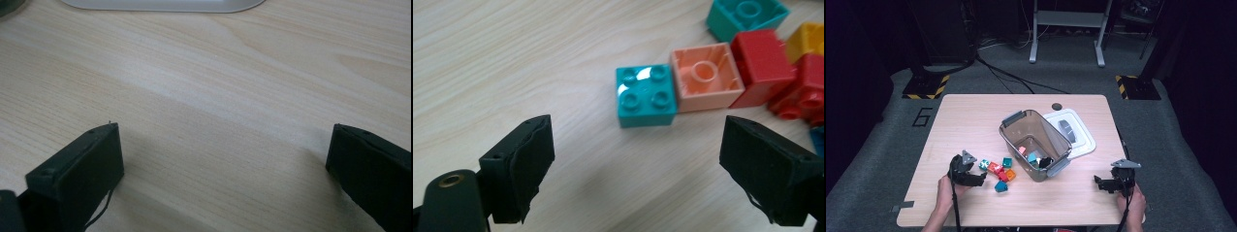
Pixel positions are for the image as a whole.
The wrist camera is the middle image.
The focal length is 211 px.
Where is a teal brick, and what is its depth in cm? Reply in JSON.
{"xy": [646, 96], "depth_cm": 11.7}
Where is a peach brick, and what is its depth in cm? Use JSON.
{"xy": [708, 76], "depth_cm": 11.8}
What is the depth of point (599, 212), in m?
0.115
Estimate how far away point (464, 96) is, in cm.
15.3
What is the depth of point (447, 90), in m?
0.157
